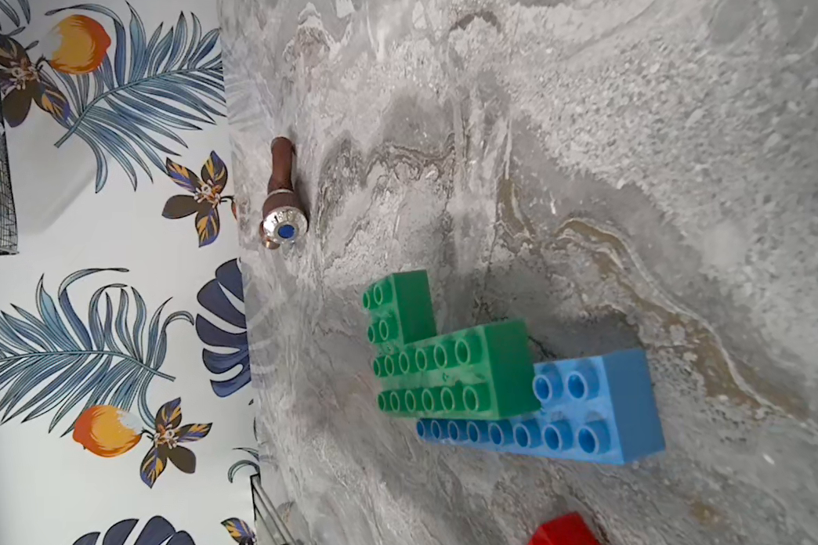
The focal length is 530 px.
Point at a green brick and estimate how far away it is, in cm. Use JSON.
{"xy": [398, 299], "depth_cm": 24.6}
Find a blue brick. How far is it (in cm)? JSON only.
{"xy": [596, 423], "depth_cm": 16.4}
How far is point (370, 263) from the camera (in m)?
0.352
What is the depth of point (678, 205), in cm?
15.7
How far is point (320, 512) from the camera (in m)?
0.508
